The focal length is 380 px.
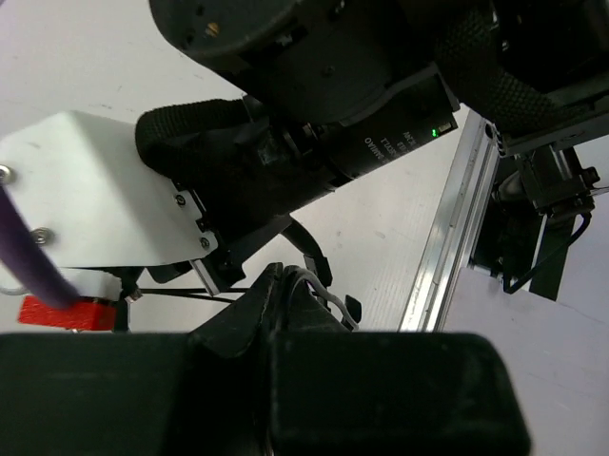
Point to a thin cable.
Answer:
(324, 294)

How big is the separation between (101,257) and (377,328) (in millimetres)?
385

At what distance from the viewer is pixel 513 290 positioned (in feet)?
1.46

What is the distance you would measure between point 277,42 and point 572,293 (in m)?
0.52

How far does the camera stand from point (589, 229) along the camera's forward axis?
47.4 cm

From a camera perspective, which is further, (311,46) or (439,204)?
(439,204)

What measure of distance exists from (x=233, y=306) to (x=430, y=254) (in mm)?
413

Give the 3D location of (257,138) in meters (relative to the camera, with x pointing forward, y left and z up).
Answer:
(0.152, 0.016, 0.038)

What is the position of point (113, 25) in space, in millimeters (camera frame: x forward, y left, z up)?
(545, 271, 305)

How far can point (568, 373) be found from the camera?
43.4 cm

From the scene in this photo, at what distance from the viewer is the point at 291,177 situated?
15.9 cm

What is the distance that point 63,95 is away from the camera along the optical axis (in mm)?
519

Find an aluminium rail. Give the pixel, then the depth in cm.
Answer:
(447, 229), 48.1 cm

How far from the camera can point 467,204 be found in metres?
0.49

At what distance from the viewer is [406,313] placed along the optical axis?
453mm

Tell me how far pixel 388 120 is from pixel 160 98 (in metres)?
0.46

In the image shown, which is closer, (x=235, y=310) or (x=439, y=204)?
(x=235, y=310)

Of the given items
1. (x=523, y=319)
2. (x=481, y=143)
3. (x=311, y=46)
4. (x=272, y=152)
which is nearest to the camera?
(x=311, y=46)

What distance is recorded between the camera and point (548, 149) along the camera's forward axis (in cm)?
35.1
